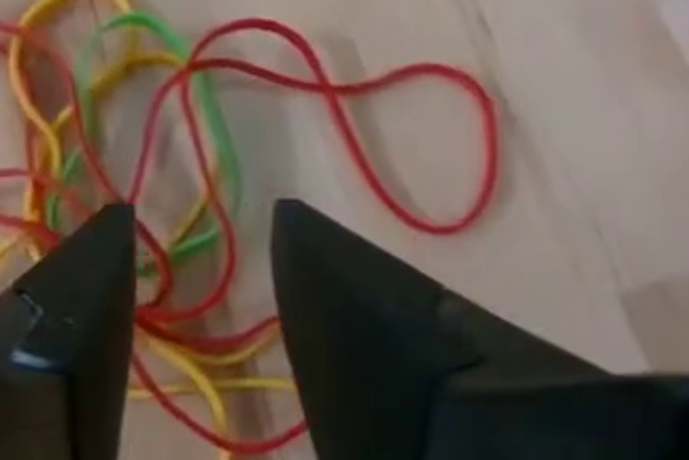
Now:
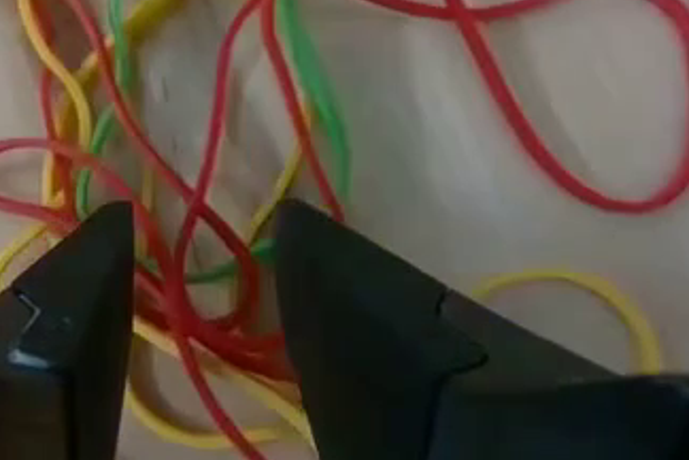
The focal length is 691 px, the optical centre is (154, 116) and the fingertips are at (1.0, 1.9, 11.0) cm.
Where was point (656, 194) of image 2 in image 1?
[458, 221]
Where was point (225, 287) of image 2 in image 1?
[153, 281]
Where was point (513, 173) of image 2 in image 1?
[361, 205]
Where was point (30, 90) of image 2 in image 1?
[17, 133]
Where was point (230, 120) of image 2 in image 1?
[159, 161]
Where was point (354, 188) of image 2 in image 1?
[243, 213]
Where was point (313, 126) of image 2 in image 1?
[218, 168]
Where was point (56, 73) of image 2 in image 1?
[36, 122]
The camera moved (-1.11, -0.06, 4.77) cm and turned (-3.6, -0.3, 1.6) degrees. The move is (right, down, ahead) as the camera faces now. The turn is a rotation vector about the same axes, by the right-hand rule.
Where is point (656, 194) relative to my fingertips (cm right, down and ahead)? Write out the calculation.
Same point in image 1: (458, 221)
Lens distortion: small
Corrected for the turn = (458, 221) rotated by (3.6, 0.3, -1.6) degrees = (462, 169)
Shift in x = 462 - 656 = -194 px
Pixels from centre = 462 - 154 = 308 px
Depth = (focal length · move right - pixels from centre · move ahead) / shift = (691 · (-1.11) - 308 · 4.77) / (-194) = (-767.01 - 1469.16) / (-194) = -2236.17 / (-194) = 11.5 cm
Right of the camera = (x - centre x) · depth / focal length = (656 - 154) · 11.5 / 691 = 8.4 cm
Down from the camera = (y - centre y) · depth / focal length = (194 - 116) · 11.5 / 691 = 1.3 cm
Offset = (right, down, depth) - fingertips = (8.4, 1.3, 11.5) - (1.0, 1.9, 11.0) = (7.4, -0.6, 0.5) cm
Is that point where the fingertips would close? no
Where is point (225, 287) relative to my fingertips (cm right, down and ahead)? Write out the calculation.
Same point in image 1: (153, 281)
Lens distortion: small
Corrected for the turn = (153, 281) rotated by (3.6, 0.3, -1.6) degrees = (161, 236)
Shift in x = 161 - 225 = -64 px
Pixels from centre = 161 - 154 = 7 px
Depth = (focal length · move right - pixels from centre · move ahead) / shift = (691 · (-1.11) - 7 · 4.77) / (-64) = (-767.01 - 33.39) / (-64) = -800.4 / (-64) = 12.5 cm
Right of the camera = (x - centre x) · depth / focal length = (225 - 154) · 12.5 / 691 = 1.3 cm
Down from the camera = (y - centre y) · depth / focal length = (287 - 116) · 12.5 / 691 = 3.1 cm
Offset = (right, down, depth) - fingertips = (1.3, 3.1, 12.5) - (1.0, 1.9, 11.0) = (0.3, 1.2, 1.5) cm
Is that point where the fingertips would close? maybe
